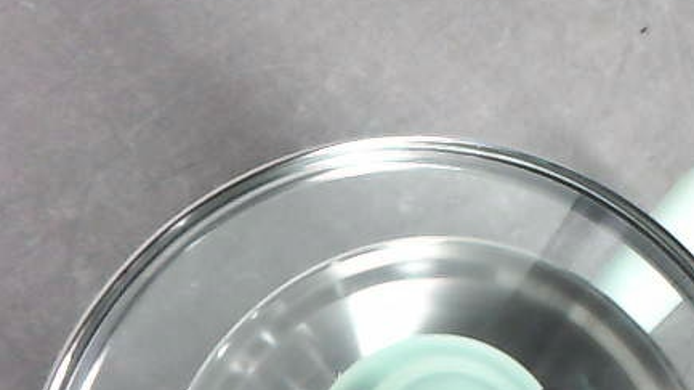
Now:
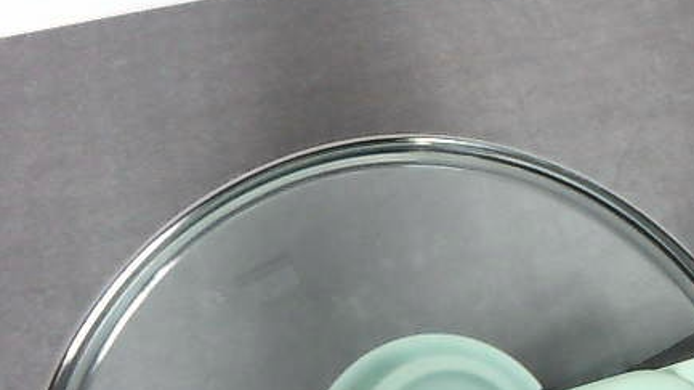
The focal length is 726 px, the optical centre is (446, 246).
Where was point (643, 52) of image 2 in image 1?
[74, 95]
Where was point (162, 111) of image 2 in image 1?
out of view
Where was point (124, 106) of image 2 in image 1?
out of view
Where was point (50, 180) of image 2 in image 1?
out of view
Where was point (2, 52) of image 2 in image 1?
out of view
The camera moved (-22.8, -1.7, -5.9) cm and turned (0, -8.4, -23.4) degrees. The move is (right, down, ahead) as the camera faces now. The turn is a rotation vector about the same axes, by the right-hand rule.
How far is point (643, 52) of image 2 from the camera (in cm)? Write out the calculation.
Match in image 1: (74, 95)
Lens distortion: small
Without the rotation = (74, 95) rotated by (0, 8.4, 23.4) degrees = (281, -4)
Parallax in x = 281 - 643 = -362 px
Pixels from centre = 281 - 446 = -165 px
Depth = (focal length * move right - pixels from centre * move ahead) / parallax = (726 * (-22.8) - (-165) * (-5.9)) / (-362) = (-16552.8 - 973.5) / (-362) = -17526.3 / (-362) = 48.4 cm
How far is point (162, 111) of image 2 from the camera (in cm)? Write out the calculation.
Match in image 1: out of view, so can't triangulate
Depth by eye ~ 44.5 cm
